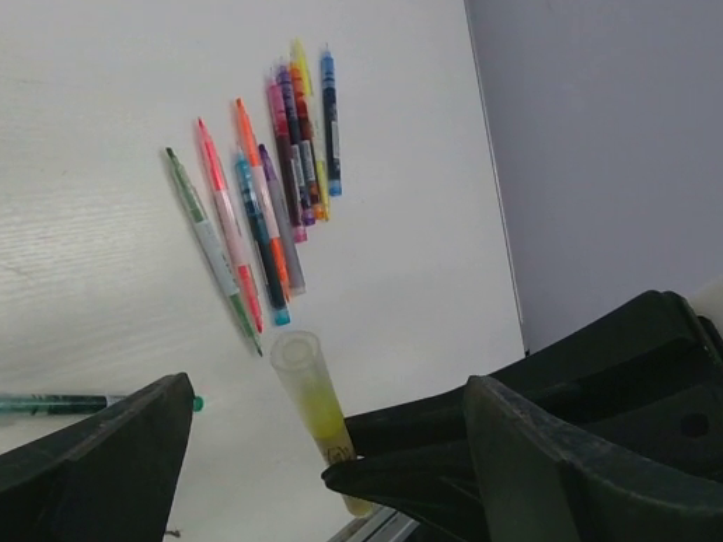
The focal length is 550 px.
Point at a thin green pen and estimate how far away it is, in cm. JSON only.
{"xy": [206, 234], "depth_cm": 32.7}
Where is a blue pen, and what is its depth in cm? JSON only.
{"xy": [243, 171], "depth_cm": 35.5}
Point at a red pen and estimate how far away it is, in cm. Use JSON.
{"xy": [209, 153], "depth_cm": 33.5}
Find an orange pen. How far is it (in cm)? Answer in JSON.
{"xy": [247, 135], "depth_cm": 35.8}
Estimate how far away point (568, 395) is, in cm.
18.1
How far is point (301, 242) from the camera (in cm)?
39.9
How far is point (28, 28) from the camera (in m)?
0.26
